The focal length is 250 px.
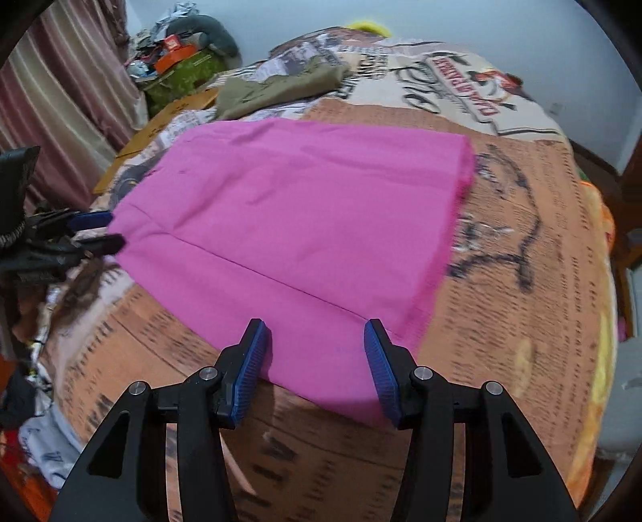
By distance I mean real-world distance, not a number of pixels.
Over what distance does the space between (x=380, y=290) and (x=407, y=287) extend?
0.053 feet

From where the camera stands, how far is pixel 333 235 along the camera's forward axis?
15.6 centimetres

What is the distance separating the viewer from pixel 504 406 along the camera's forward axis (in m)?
0.051

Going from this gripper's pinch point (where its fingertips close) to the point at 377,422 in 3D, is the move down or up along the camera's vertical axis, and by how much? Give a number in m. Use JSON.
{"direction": "down", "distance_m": 0.034}

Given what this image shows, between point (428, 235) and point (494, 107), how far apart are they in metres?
0.358

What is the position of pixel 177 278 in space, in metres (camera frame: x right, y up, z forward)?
(-0.087, -0.008, 0.141)

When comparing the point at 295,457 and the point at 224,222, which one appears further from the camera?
the point at 224,222

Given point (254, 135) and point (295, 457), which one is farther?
point (254, 135)

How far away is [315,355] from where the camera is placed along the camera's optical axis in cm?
11.2

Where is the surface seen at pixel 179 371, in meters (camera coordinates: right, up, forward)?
(-0.067, -0.052, 0.103)

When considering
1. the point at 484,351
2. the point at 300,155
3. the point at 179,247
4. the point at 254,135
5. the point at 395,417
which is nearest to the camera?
the point at 395,417

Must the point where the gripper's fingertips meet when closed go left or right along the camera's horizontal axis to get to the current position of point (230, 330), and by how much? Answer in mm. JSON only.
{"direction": "left", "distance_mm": 44}

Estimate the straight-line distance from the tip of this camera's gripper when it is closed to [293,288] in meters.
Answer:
0.028

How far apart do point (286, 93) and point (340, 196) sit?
11.74 inches

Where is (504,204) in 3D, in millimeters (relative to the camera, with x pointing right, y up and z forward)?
(189, 62, 186)

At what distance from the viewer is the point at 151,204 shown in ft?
0.618

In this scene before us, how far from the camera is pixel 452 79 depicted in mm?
337

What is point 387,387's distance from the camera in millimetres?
76

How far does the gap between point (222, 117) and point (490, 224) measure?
50.1cm

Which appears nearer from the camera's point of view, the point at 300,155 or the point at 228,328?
the point at 228,328

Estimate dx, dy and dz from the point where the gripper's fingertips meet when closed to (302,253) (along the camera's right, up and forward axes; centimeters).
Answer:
(-0.8, 4.4, 1.9)

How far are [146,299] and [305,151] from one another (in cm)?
18.2

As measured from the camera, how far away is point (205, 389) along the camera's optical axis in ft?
0.217

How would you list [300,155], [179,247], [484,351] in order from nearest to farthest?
[484,351] → [179,247] → [300,155]

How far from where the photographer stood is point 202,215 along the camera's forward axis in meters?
0.174

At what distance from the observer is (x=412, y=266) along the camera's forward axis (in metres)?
0.140

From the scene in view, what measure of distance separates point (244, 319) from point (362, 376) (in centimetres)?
6.6
